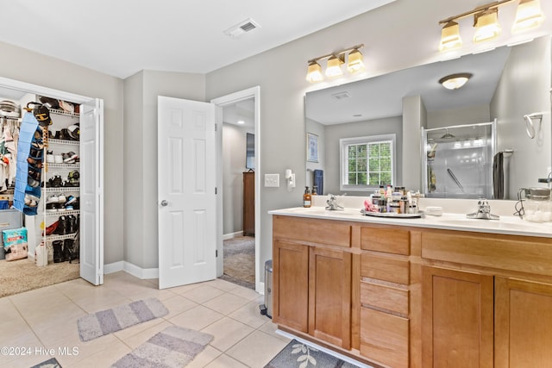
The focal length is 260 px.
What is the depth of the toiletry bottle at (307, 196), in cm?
239.5
